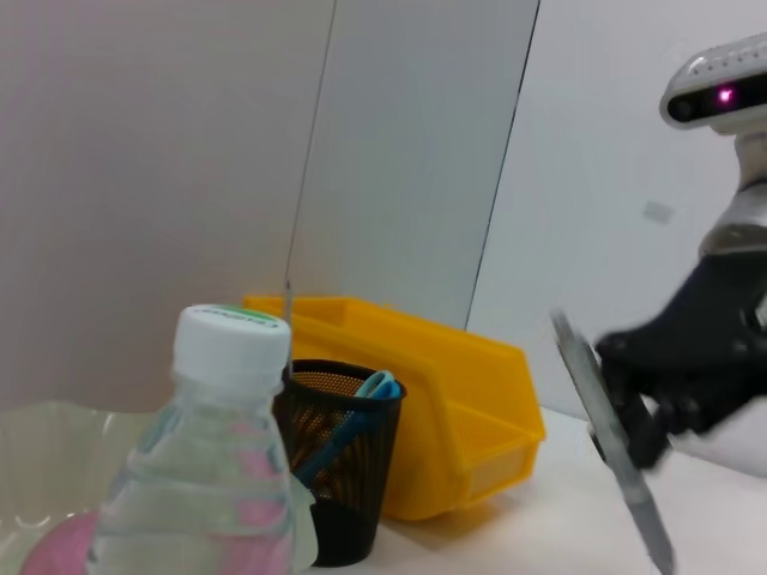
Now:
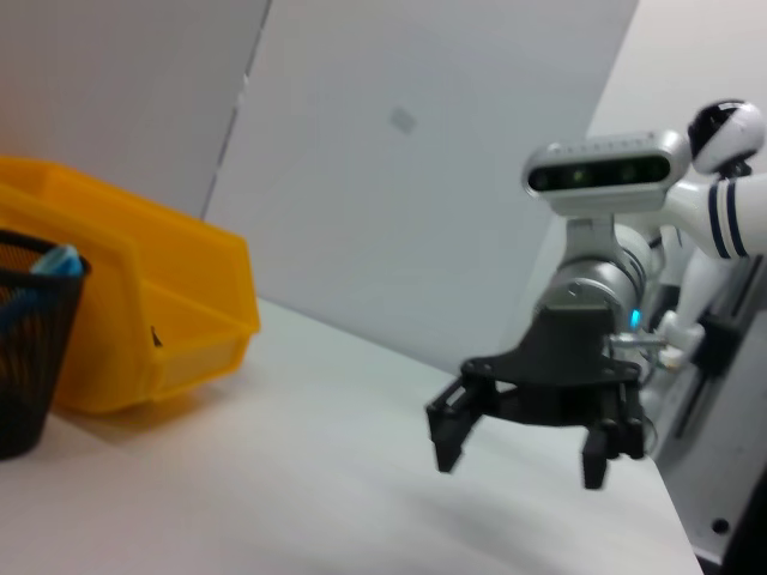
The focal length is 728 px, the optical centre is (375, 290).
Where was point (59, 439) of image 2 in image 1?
[388, 546]
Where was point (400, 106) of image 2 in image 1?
[655, 201]
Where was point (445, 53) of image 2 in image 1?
[696, 143]
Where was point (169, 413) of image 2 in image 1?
[472, 521]
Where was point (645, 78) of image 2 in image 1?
out of view
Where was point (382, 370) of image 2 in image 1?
[671, 474]
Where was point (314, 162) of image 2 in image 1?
[570, 266]
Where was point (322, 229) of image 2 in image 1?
[586, 330]
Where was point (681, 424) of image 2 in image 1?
out of view
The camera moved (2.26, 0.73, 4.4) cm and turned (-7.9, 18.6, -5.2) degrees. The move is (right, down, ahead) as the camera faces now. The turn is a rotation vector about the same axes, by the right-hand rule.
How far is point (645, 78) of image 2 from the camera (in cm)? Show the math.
Match in image 1: out of view, so can't triangulate
Estimated depth ≈ 244.1 cm
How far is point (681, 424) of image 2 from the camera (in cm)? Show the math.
Match in image 1: out of view, so can't triangulate
Estimated depth ≈ 196.5 cm
